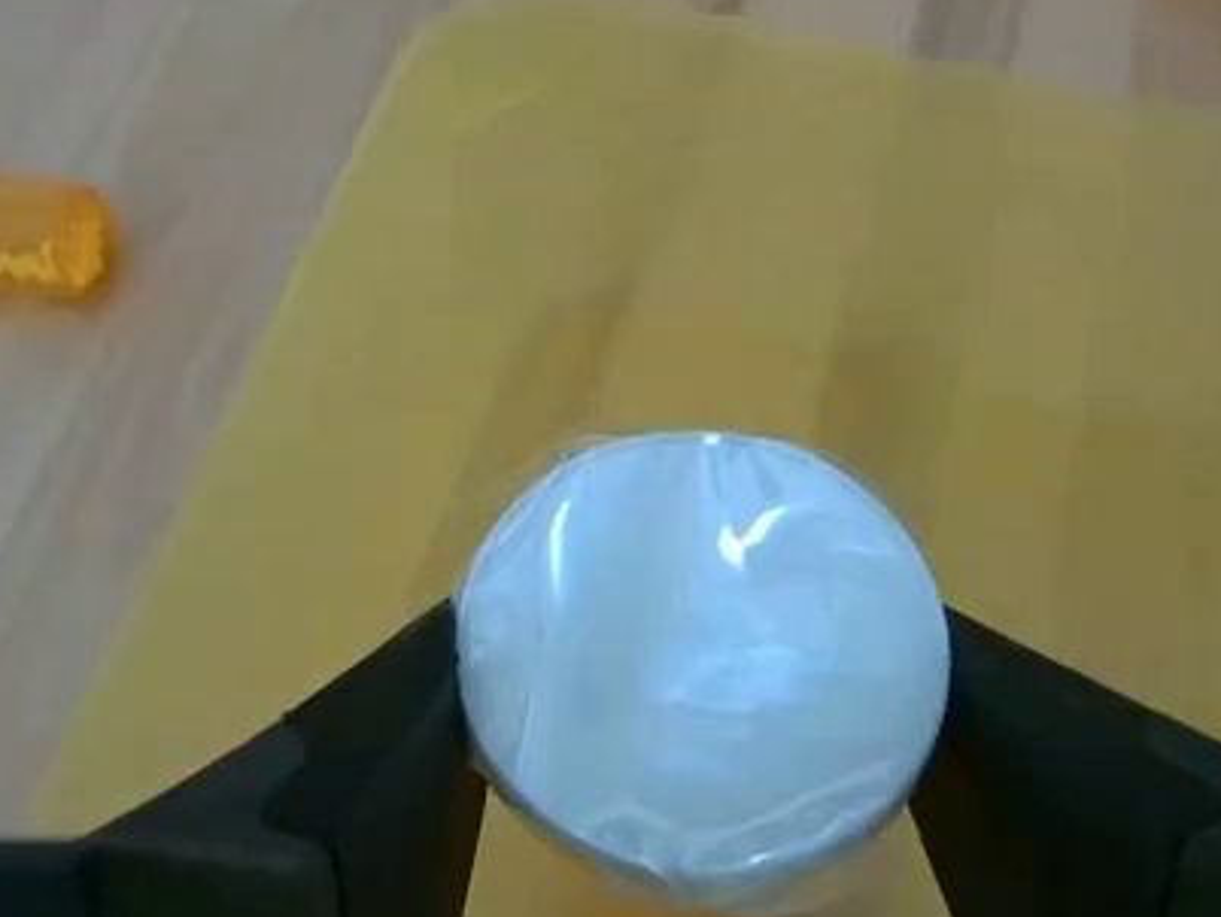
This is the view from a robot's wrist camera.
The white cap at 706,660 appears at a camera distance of 8.6 centimeters.
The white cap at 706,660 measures 4.3 centimeters across.
